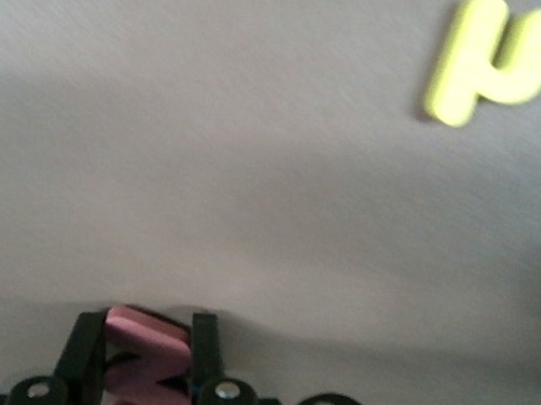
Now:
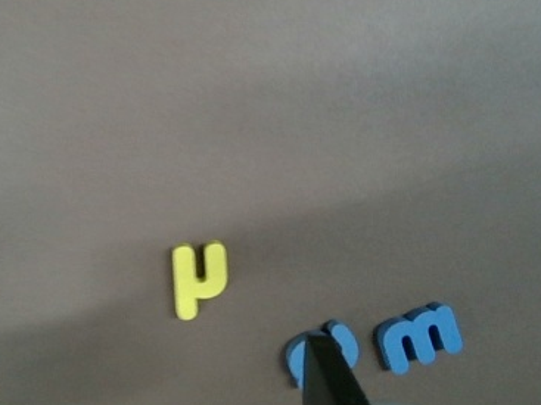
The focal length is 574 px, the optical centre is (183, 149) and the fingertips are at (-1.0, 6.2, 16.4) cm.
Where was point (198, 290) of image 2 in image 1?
[486, 83]
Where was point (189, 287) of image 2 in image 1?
[473, 71]
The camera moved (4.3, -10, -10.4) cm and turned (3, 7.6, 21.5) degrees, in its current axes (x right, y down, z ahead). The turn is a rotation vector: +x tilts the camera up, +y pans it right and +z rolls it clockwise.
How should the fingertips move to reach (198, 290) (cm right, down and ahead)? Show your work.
Same point in image 1: (486, 83)
Lens distortion: small
Corrected for the turn = (486, 83) rotated by (-3, -7.6, -21.5) degrees = (358, 29)
Disparity in y = 29 − 290 = -261 px
Pixels from centre = 29 − 149 = -120 px
Depth = (focal length × move down − pixels from centre × move ahead) / disparity = (574 × (-10) − (-120) × (-10.4)) / (-261) = (-5740 − 1248) / (-261) = -6988 / (-261) = 26.8 cm
Right of the camera = (x − centre x) × depth / focal length = (198 − 183) × 26.8 / 574 = 0.7 cm
Down from the camera = (y − centre y) × depth / focal length = (290 − 149) × 26.8 / 574 = 6.6 cm
From the fingertips = (right, down, depth) − fingertips = (0.7, 6.6, 26.8) − (-1.0, 6.2, 16.4) = (1.7, 0.4, 10.4) cm
If I closed now, would that point be between the fingertips? no
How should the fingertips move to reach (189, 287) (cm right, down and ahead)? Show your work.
Same point in image 1: (473, 71)
Lens distortion: small
Corrected for the turn = (473, 71) rotated by (-3, -7.6, -21.5) degrees = (343, 23)
Disparity in y = 23 − 287 = -264 px
Pixels from centre = 23 − 149 = -126 px
Depth = (focal length × move down − pixels from centre × move ahead) / disparity = (574 × (-10) − (-126) × (-10.4)) / (-264) = (-5740 − 1310.4) / (-264) = -7050.4 / (-264) = 26.7 cm
Right of the camera = (x − centre x) × depth / focal length = (189 − 183) × 26.7 / 574 = 0.3 cm
Down from the camera = (y − centre y) × depth / focal length = (287 − 149) × 26.7 / 574 = 6.4 cm
From the fingertips = (right, down, depth) − fingertips = (0.3, 6.4, 26.7) − (-1.0, 6.2, 16.4) = (1.3, 0.2, 10.3) cm
If I closed now, would that point be between the fingertips? no
